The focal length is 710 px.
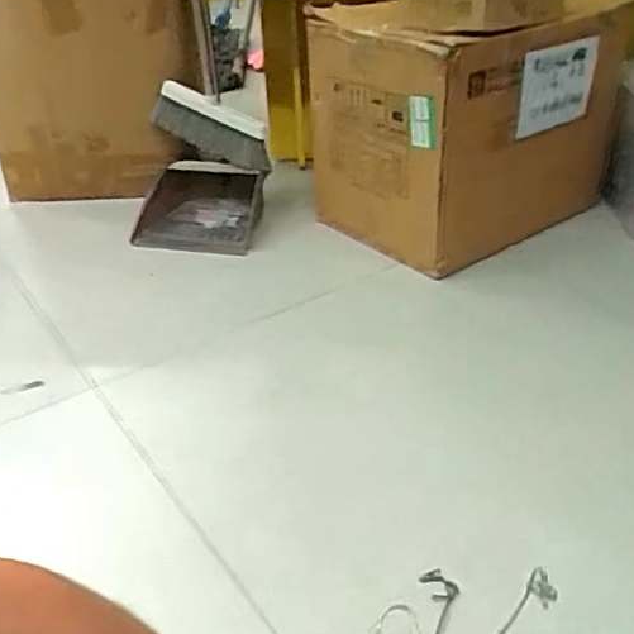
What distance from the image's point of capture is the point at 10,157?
5.376ft

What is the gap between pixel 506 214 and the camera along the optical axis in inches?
56.35

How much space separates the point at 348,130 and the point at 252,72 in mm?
1335

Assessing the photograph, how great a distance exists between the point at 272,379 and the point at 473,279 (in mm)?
467

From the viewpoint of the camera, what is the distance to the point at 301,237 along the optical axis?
1.463m

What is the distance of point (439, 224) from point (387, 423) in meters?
0.556

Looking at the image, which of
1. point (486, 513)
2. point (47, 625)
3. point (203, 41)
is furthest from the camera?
point (203, 41)

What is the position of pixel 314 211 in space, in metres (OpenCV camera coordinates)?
(-0.005, -0.225, 1.518)

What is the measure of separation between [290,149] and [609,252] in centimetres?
81.8

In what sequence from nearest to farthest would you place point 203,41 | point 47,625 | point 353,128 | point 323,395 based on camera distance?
point 47,625
point 323,395
point 353,128
point 203,41

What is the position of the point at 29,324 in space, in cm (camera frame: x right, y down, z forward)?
(-48.5, 1.3, 119.8)

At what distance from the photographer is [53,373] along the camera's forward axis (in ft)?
3.775

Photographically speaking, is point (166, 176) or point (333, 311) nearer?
point (333, 311)

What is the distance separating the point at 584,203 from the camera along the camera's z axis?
1.491 m

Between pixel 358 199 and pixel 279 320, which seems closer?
pixel 279 320

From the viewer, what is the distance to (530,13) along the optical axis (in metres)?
1.271

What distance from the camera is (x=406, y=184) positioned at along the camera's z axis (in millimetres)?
1302

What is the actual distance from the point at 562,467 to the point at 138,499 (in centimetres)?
53.6

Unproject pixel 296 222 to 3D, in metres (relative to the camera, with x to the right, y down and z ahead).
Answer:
(-0.043, -0.203, 1.518)

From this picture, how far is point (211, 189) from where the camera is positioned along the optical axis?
159.8cm

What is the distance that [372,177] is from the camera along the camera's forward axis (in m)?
1.364

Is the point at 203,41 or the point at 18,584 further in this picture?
the point at 203,41

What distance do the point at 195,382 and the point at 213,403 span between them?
0.069 meters
